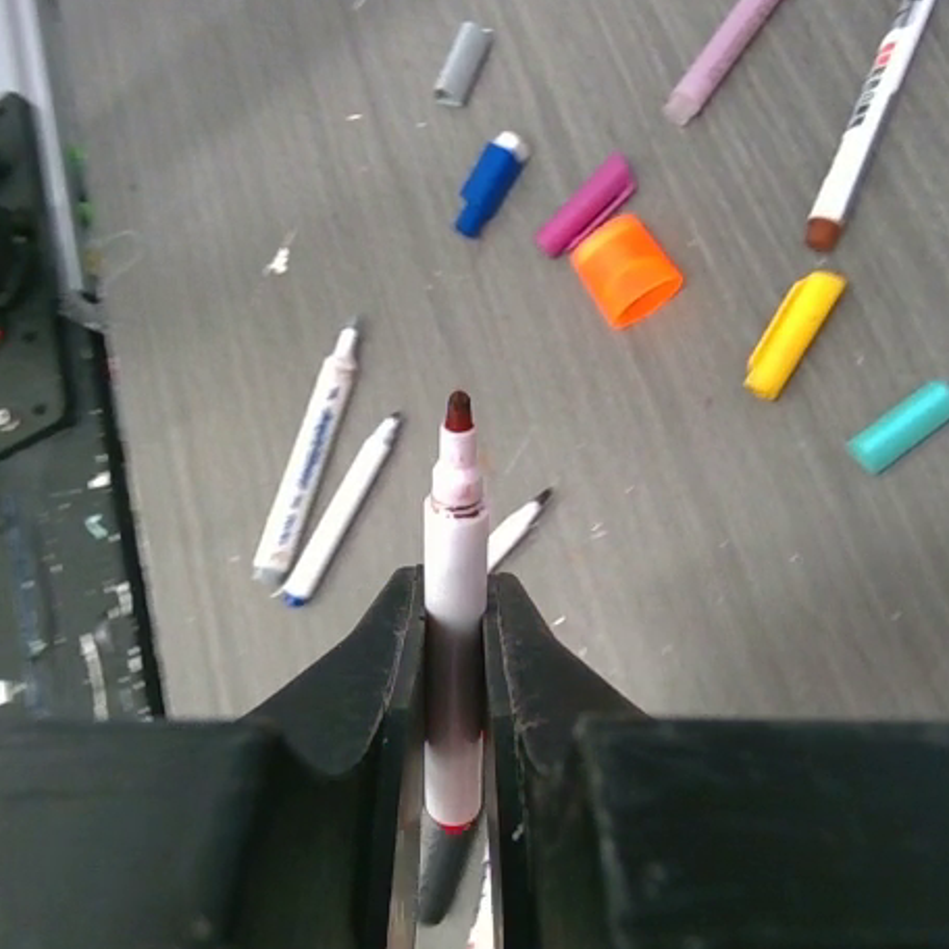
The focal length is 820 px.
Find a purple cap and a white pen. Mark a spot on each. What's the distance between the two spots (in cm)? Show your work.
Purple cap: at (610, 188), depth ~ 28.8 cm
White pen: at (296, 492), depth ~ 32.2 cm
Offset in the image plane ~ 16.0 cm
Depth offset = 32.2 - 28.8 = 3.4 cm
Distance = sqrt(offset in the image plane**2 + depth offset**2) = sqrt(16.0**2 + 3.4**2) = 16.4 cm
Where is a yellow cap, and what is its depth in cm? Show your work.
Pixel: (808, 302)
Opposite edges: (754, 391), (829, 271)
Apparent size = sqrt((829 - 754)**2 + (391 - 271)**2) = 142 px
Physical size ~ 4.3 cm
Distance = focal length * physical size / apparent size = 820 * 4.3 / 142 = 24.8 cm
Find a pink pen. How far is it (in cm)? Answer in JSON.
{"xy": [739, 28], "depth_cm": 27.9}
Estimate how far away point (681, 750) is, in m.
0.03
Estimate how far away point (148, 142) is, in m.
0.40
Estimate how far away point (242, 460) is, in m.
0.34
